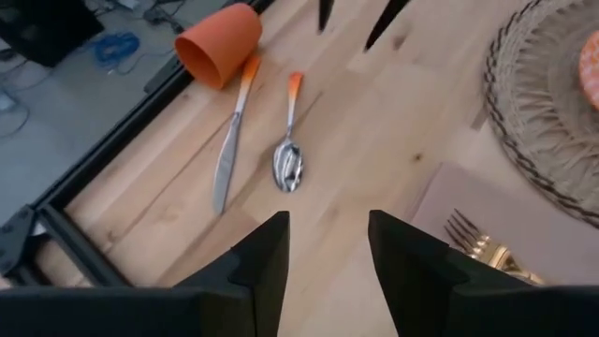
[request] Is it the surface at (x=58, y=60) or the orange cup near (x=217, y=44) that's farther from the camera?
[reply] The surface at (x=58, y=60), by depth.
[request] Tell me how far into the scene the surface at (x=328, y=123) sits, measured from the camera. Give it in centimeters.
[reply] Looks like 35 cm.
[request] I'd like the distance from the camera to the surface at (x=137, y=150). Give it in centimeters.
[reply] I'd estimate 39 cm.
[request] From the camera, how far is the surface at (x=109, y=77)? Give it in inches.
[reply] It's 73 in away.
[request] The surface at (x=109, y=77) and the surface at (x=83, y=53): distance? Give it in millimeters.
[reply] They're about 404 mm apart.
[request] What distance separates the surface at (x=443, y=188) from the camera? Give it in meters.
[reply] It's roughly 0.28 m from the lens.
